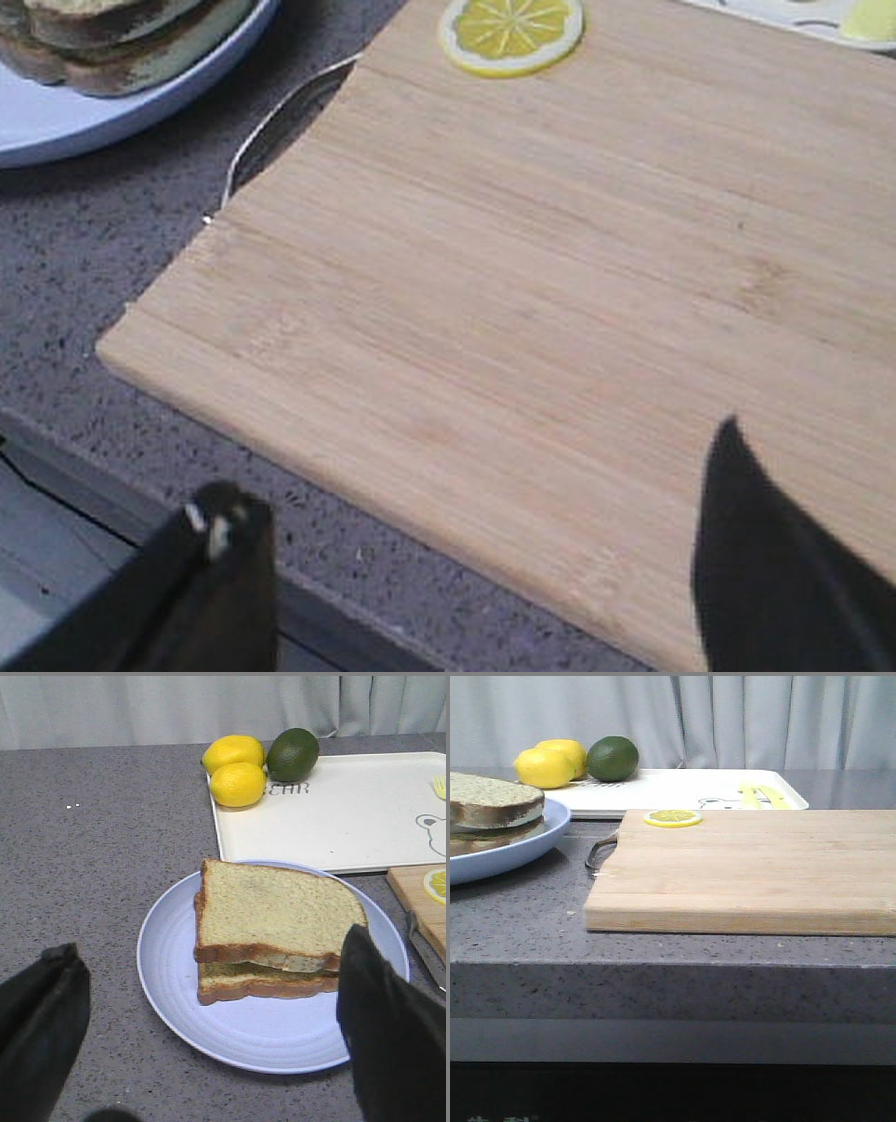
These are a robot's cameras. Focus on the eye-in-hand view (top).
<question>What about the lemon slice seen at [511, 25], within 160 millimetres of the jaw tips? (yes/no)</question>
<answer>No.</answer>
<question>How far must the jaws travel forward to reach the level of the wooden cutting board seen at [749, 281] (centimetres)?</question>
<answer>22.7 centimetres.</answer>
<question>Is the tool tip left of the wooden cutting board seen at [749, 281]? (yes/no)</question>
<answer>Yes.</answer>
